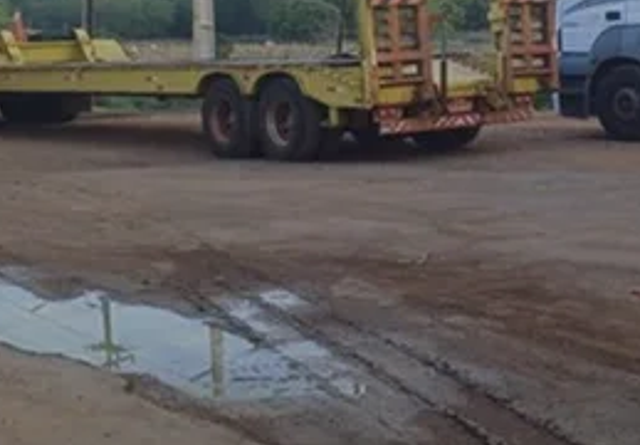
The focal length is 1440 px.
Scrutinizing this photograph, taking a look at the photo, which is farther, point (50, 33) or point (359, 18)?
point (50, 33)

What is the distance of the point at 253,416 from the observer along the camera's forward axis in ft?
20.7

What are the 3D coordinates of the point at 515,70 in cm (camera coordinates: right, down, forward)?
(241, -188, 1760)

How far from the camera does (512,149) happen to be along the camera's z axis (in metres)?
18.8

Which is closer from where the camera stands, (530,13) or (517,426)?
(517,426)

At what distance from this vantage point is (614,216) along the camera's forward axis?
1196 centimetres

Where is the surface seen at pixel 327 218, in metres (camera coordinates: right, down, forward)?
(0.07, -0.03, 12.34)

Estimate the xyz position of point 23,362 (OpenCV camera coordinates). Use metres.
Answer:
(-1.47, 0.69, 7.40)

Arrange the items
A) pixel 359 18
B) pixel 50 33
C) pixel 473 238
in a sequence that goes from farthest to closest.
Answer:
pixel 50 33, pixel 359 18, pixel 473 238

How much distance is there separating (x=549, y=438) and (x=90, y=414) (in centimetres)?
200

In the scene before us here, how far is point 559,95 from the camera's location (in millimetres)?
20220

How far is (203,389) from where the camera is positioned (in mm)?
6784

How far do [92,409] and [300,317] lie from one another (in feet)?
6.80

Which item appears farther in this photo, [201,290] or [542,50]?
[542,50]

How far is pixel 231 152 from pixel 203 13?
62.3 ft

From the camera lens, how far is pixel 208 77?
18.4m

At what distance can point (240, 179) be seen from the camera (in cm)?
1569

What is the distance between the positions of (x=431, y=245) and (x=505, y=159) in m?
6.89

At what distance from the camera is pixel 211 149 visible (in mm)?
18975

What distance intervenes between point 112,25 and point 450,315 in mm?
60162

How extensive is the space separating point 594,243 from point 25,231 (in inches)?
183

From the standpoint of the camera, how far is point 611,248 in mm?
10289

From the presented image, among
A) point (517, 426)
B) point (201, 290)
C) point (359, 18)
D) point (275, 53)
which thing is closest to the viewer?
point (517, 426)
